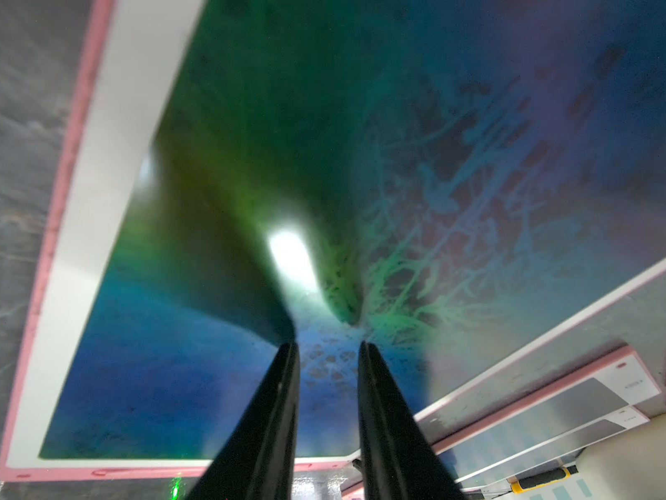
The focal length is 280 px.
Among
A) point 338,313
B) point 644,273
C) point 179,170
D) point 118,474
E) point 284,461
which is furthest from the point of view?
point 118,474

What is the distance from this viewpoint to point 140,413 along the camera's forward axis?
10.4 cm

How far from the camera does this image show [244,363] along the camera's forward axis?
10.0 centimetres

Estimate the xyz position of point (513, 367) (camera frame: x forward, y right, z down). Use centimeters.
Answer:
(14.9, 9.3, 5.7)

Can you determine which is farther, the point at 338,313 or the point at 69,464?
the point at 69,464

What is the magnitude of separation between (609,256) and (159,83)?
0.14 metres

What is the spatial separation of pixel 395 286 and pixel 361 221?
3.0 centimetres

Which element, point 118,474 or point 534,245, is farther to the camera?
point 118,474

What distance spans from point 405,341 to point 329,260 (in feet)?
0.18

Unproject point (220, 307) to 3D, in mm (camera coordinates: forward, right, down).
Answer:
(79, -32, 15)

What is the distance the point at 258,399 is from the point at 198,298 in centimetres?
2.9

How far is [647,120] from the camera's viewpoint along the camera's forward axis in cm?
7.0

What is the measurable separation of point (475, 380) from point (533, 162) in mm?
119

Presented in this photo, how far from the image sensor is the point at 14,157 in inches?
1.80

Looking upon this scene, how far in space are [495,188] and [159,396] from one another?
0.408ft

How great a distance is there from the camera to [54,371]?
7.8 cm

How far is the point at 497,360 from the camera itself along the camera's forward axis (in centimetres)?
14.0

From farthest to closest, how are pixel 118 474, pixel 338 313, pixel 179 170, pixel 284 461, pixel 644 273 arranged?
pixel 118 474 → pixel 644 273 → pixel 338 313 → pixel 284 461 → pixel 179 170

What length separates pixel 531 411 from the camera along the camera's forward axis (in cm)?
18.9

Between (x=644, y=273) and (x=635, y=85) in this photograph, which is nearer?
(x=635, y=85)

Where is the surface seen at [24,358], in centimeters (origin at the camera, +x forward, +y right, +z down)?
(7.2, -8.3, 2.7)

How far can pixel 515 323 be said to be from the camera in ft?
0.39

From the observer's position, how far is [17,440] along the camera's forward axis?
0.10 metres
